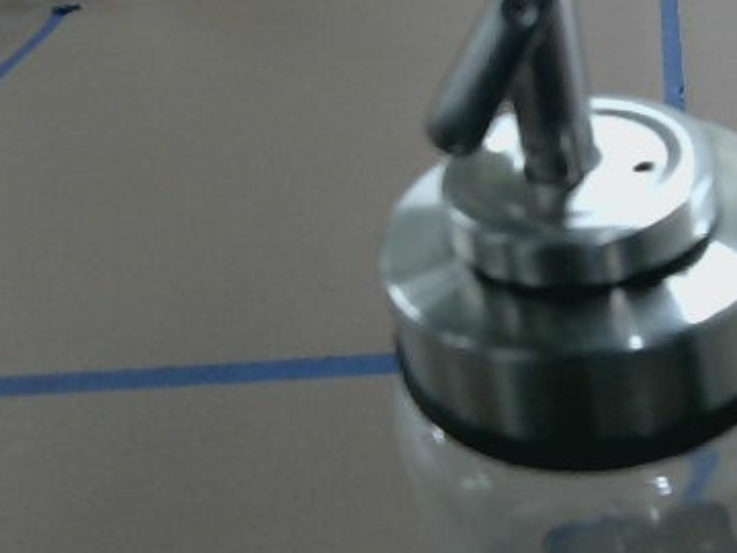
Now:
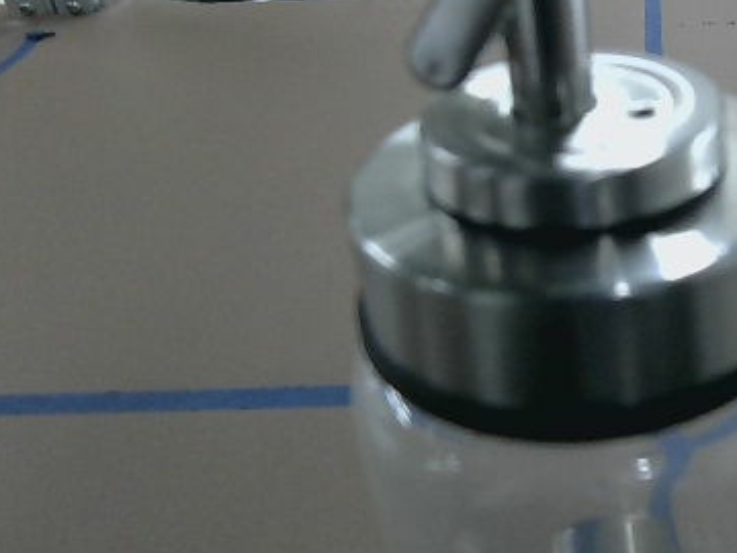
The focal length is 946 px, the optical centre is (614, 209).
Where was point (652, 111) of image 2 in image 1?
[651, 164]
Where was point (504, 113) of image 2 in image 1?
[517, 169]
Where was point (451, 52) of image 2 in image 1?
[465, 123]
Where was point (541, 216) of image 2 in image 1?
[555, 277]
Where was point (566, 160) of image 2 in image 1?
[574, 223]
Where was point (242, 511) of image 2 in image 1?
[297, 477]
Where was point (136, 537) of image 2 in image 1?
[200, 505]
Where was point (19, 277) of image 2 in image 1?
[69, 257]
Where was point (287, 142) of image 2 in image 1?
[314, 110]
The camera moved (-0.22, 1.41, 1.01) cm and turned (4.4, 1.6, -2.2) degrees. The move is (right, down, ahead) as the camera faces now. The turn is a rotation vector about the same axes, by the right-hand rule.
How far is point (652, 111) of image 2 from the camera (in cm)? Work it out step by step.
In image 1: (651, 164)
Lens distortion: small
Corrected for the turn = (651, 164) rotated by (-4.4, -1.6, 2.2) degrees = (625, 238)
Shift in y = 238 − 111 = 127 px
Pixels from centre = 238 − 209 = 29 px
Depth = (focal length × move down − pixels from centre × move ahead) ÷ shift = (946 × 1.41 − 29 × 1.01) ÷ 127 = (1333.86 − 29.29) ÷ 127 = 1304.57 ÷ 127 = 10.3 cm
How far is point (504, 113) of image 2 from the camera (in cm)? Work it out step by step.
In image 1: (517, 169)
Lens distortion: small
Corrected for the turn = (517, 169) rotated by (-4.4, -1.6, 2.2) degrees = (490, 237)
Shift in y = 237 − 113 = 124 px
Pixels from centre = 237 − 209 = 28 px
Depth = (focal length × move down − pixels from centre × move ahead) ÷ shift = (946 × 1.41 − 28 × 1.01) ÷ 124 = (1333.86 − 28.28) ÷ 124 = 1305.58 ÷ 124 = 10.5 cm
